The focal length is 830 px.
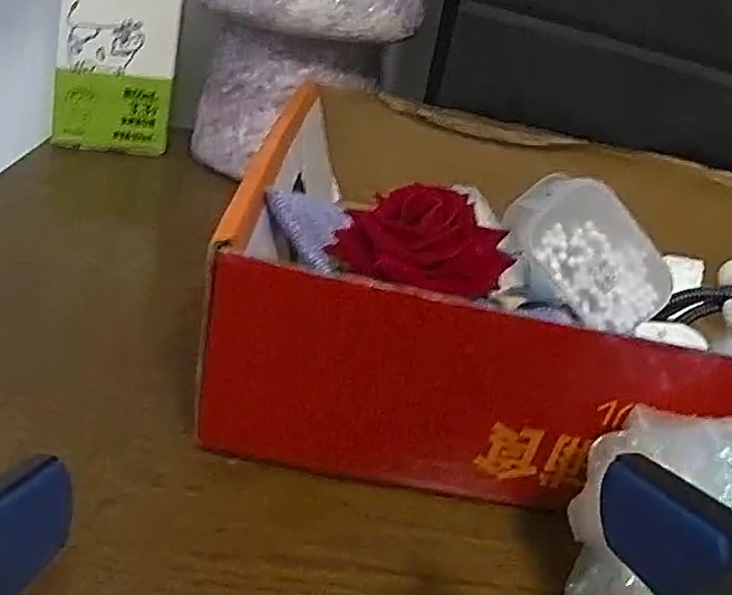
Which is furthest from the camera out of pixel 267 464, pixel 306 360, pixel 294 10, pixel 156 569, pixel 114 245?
pixel 294 10

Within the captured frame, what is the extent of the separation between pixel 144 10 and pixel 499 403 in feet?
1.099

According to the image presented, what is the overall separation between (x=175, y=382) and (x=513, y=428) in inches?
4.83

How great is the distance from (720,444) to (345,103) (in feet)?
0.959

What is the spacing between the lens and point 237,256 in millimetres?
228

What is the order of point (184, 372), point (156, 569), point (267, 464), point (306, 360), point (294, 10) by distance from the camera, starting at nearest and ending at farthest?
point (156, 569) → point (306, 360) → point (267, 464) → point (184, 372) → point (294, 10)

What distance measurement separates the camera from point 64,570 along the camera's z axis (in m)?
0.205

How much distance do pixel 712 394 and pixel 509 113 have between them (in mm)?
251

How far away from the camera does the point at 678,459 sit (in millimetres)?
200

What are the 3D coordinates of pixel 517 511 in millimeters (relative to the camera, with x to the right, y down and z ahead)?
(49, 70, 263)

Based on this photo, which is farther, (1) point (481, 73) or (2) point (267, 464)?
(1) point (481, 73)

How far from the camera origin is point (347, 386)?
242mm

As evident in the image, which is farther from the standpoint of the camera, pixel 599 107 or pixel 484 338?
pixel 599 107

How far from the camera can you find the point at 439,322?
0.229 metres

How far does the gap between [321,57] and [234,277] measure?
0.251 meters

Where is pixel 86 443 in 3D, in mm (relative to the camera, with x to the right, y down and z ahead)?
(-89, 47, 254)

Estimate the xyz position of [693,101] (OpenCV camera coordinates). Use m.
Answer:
(0.187, -0.109, 0.438)

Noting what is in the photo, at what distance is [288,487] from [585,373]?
0.319 ft

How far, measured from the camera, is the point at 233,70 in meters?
0.461

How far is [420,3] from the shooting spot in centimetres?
45.3

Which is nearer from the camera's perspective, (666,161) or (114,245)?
(114,245)

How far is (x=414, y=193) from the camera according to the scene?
28.3 centimetres

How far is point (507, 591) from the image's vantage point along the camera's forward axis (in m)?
0.231
